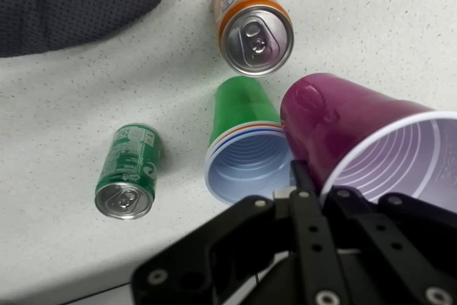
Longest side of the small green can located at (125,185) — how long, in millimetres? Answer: 112
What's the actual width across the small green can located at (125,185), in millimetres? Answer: 53
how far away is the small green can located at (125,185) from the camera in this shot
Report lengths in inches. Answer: 12.0
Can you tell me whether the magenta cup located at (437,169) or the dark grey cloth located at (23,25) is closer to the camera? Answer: magenta cup
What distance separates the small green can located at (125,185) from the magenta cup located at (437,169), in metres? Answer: 0.260
